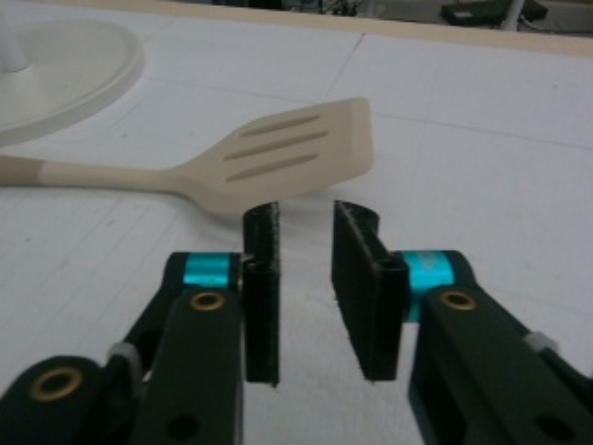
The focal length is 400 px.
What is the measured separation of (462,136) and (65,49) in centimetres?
34.1

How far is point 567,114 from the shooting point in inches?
10.95

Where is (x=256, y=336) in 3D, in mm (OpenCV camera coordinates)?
(-8, 23, 79)

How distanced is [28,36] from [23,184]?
233 millimetres

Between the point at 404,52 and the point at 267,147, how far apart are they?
0.200 m

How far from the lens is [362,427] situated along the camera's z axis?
143mm

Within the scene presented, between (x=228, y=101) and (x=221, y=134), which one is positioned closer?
(x=221, y=134)

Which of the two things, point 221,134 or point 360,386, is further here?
point 221,134

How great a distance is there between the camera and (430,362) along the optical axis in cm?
7.1

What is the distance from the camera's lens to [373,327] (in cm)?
7.9

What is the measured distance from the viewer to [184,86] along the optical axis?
0.316 metres

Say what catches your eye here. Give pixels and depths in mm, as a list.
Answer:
- spatula blade (290,154): 197 mm

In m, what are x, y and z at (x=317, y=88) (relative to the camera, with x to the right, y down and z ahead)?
(0.015, -0.102, 0.307)

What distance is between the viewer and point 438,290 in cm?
7.5

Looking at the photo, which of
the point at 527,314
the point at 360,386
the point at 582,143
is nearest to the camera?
the point at 360,386

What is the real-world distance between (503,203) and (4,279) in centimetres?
25.7

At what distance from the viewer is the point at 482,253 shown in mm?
197

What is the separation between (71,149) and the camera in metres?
0.259
